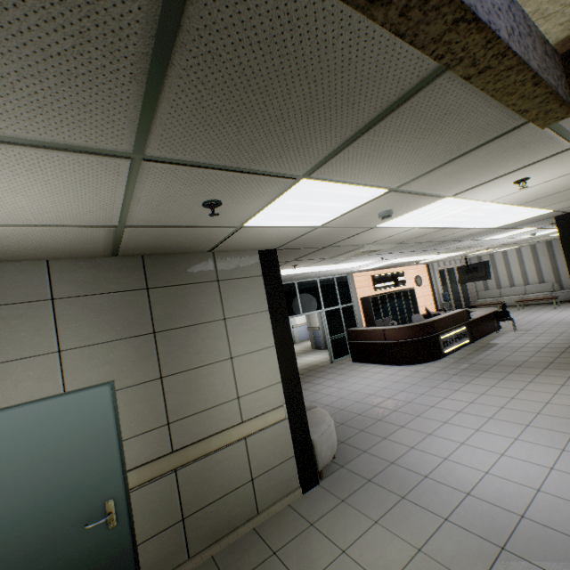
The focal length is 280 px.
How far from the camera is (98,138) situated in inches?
46.5

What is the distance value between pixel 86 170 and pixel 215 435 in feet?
9.56

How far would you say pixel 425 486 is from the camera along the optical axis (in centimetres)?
347

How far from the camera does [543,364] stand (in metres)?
6.71

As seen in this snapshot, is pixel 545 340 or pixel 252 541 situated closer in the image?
pixel 252 541

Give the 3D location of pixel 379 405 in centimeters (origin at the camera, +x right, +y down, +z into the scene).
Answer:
(203, 258, 610)

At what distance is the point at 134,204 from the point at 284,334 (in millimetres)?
2632

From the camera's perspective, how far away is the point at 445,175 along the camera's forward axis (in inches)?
92.9

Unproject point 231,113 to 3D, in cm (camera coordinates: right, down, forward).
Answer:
(-22, -71, 118)

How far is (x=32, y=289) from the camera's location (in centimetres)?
260

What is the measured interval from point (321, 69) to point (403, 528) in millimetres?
3948

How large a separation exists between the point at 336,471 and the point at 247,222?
3.72 metres

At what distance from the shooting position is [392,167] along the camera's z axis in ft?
6.63

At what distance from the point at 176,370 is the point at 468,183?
3.53 meters

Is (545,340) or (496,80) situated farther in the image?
(545,340)

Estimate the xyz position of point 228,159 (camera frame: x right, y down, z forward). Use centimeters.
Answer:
(-30, -67, 152)

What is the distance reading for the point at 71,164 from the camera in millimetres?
1317

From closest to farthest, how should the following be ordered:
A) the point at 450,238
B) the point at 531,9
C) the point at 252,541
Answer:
1. the point at 531,9
2. the point at 252,541
3. the point at 450,238

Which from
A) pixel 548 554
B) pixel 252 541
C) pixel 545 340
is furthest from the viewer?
pixel 545 340

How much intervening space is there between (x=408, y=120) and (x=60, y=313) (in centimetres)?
320

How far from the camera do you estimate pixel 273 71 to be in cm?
101

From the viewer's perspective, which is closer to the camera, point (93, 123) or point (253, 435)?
point (93, 123)

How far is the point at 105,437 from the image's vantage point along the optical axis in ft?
8.35
